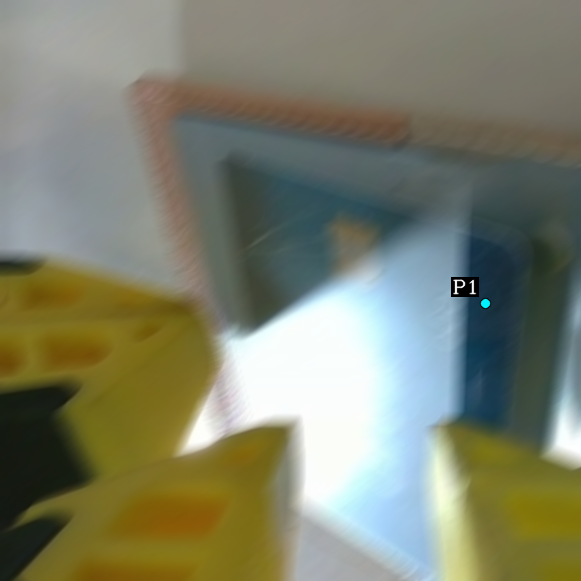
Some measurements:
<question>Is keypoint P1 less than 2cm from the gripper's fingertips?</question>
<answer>no</answer>
